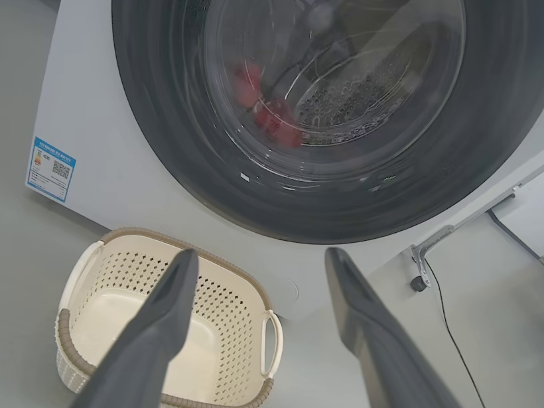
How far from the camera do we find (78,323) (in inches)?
16.89

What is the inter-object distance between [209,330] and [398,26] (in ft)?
1.589

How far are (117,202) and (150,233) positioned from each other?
0.320 ft

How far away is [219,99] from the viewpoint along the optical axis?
410 mm

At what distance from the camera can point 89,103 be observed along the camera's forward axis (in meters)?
0.415

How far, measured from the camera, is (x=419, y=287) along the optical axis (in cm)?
118.0

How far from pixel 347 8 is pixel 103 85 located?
30.3 cm

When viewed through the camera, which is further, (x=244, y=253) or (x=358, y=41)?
(x=244, y=253)

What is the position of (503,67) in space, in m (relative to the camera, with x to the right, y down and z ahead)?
(0.239, -0.141, 0.345)

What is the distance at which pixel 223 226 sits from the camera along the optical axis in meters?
0.518

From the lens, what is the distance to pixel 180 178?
439 millimetres

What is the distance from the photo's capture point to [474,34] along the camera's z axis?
345 mm

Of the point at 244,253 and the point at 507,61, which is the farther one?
the point at 244,253

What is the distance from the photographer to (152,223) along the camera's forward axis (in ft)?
1.748

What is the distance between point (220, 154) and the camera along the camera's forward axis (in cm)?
41.6

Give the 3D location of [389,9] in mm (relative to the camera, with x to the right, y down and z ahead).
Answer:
(126, -210, 362)

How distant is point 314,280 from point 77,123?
0.445 m

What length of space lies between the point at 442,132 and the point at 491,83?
68 mm

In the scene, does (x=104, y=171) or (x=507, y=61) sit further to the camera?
(x=104, y=171)

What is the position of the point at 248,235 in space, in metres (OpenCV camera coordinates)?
(-0.038, 0.052, 0.521)

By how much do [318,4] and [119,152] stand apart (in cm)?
31.9
